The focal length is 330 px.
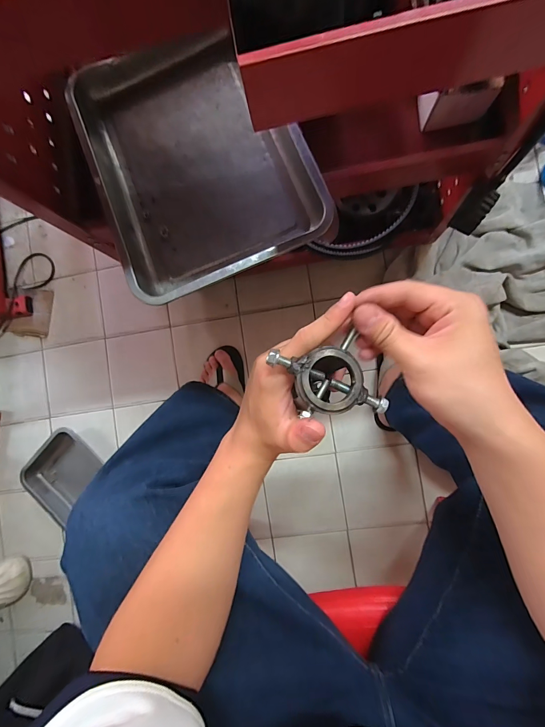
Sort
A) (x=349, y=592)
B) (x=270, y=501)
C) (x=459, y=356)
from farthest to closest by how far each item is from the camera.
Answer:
1. (x=270, y=501)
2. (x=349, y=592)
3. (x=459, y=356)

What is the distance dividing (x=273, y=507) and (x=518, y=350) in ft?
2.280

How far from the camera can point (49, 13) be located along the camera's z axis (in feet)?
1.608

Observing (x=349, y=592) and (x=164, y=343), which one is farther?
(x=164, y=343)

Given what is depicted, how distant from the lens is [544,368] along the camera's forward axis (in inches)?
30.09

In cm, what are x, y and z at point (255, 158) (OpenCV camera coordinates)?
(-2.6, -30.1, 48.9)

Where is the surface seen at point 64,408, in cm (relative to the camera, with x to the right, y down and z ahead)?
(-59.0, 12.7, 94.6)

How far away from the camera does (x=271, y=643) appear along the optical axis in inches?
14.44

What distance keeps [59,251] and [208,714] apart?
3.453 feet

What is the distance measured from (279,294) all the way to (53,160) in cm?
53.9

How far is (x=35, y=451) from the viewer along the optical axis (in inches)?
36.66

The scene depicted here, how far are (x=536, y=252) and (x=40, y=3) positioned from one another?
995mm

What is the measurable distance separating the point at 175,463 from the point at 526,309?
801 mm

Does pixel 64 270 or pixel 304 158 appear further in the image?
pixel 64 270

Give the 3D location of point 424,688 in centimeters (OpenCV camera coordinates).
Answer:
(16.4, 35.1, 35.9)

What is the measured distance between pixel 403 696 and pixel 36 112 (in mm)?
873

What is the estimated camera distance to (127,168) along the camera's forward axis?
20.33 inches

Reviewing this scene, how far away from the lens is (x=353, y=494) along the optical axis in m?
0.848

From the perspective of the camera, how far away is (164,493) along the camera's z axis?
1.254ft

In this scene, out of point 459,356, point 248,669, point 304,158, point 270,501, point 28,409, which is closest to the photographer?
point 459,356

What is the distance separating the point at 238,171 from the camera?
1.606ft

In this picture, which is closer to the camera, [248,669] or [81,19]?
[248,669]

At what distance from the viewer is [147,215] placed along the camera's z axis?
1.638ft
